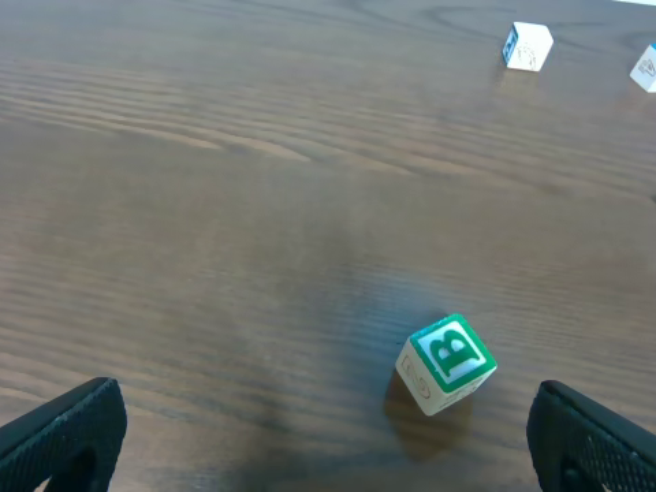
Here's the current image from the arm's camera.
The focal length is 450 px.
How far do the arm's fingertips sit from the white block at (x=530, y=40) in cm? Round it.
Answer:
Approximately 40 cm.
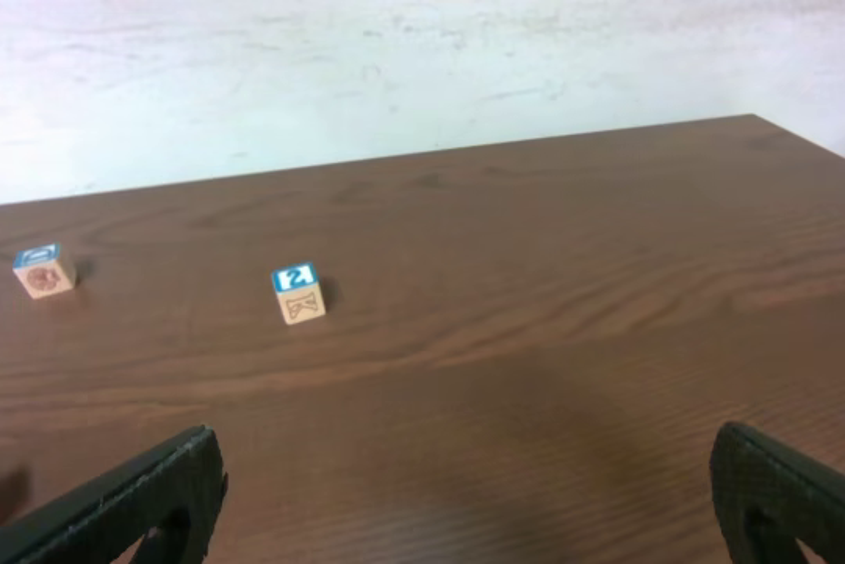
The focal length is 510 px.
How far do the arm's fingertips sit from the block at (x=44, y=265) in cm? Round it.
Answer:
Approximately 45 cm.
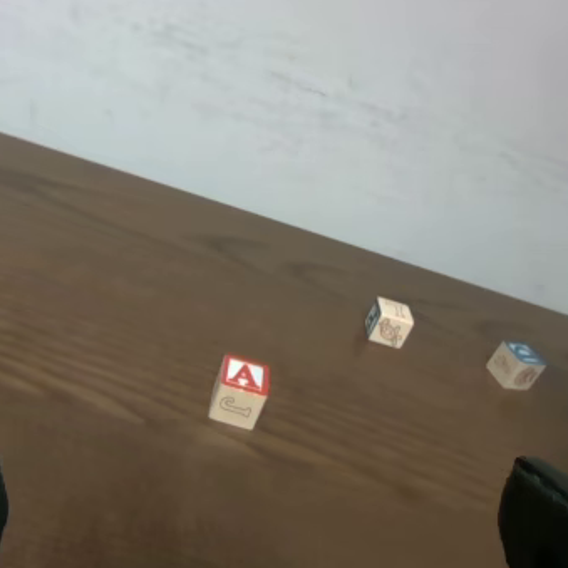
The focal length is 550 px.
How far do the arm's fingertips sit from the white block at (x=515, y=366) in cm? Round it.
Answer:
Approximately 44 cm.
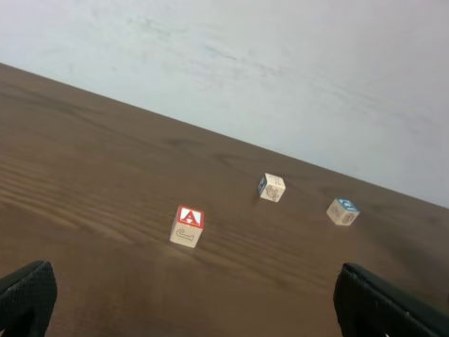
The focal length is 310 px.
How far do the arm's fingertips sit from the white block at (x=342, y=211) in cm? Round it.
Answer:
Approximately 43 cm.
